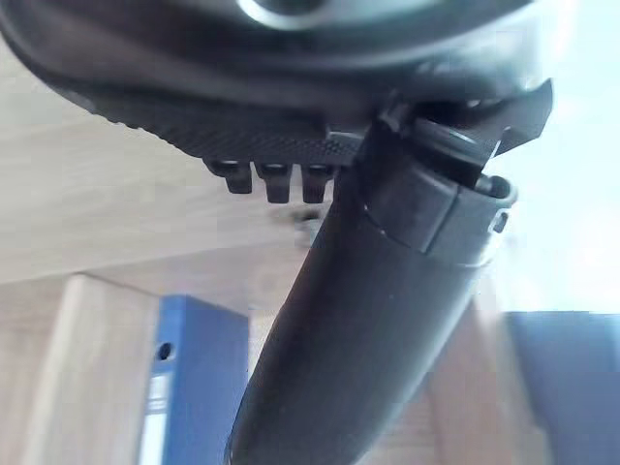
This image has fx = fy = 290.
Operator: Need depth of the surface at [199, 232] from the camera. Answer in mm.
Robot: Somewhere near 258 millimetres.
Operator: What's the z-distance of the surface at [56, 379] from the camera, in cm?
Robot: About 27.2 centimetres.
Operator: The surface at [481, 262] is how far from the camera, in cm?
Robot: Roughly 5.2 centimetres.
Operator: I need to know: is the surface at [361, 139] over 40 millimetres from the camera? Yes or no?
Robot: Yes
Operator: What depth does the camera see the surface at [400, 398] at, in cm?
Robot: Roughly 6.5 centimetres.
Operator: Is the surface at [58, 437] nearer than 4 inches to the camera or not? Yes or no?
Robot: No
